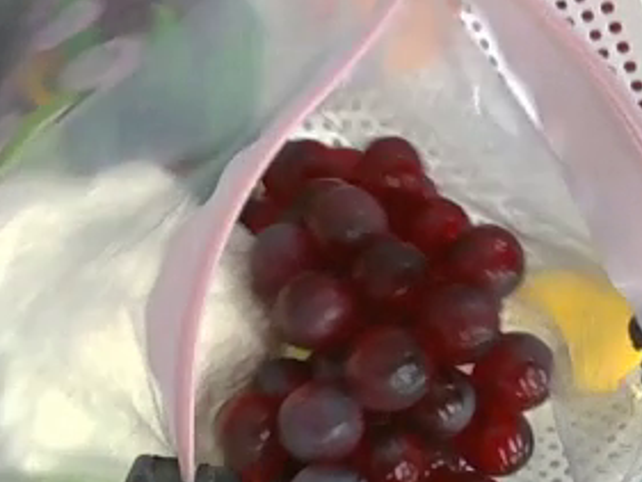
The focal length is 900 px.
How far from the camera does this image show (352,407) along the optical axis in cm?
21.2

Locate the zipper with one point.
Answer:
(188, 307)

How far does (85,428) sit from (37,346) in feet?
0.078

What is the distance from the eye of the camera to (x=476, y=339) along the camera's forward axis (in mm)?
214

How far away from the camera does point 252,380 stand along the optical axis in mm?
221

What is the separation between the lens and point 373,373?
211 mm

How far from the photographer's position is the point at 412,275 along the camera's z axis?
0.218 meters

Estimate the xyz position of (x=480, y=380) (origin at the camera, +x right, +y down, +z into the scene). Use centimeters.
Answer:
(3.8, 3.3, 21.8)

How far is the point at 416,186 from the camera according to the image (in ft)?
0.748

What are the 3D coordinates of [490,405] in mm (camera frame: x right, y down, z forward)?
(40, 39, 216)

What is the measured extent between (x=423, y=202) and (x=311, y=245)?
2.9 cm

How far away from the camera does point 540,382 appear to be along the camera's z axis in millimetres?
213

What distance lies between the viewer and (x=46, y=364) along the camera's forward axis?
21.3 centimetres

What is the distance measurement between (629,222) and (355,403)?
0.083 metres
